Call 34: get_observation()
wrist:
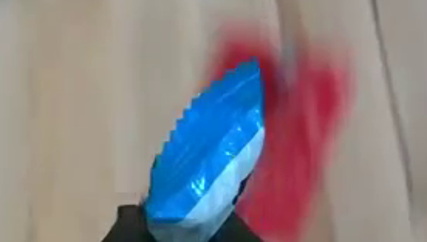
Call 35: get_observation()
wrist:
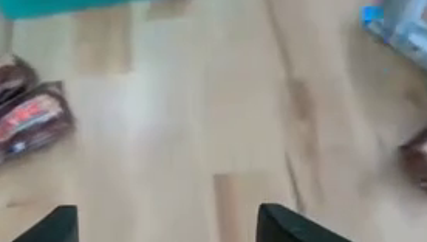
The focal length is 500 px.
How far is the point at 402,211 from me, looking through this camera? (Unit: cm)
28.6 cm.
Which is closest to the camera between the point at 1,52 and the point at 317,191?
The point at 317,191.
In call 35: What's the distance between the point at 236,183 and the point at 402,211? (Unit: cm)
8.9 cm.
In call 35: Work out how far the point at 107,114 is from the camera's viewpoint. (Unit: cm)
31.5 cm.
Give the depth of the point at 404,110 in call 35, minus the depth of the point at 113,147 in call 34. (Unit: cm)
7.6 cm.
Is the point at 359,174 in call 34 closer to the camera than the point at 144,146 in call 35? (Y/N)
Y.
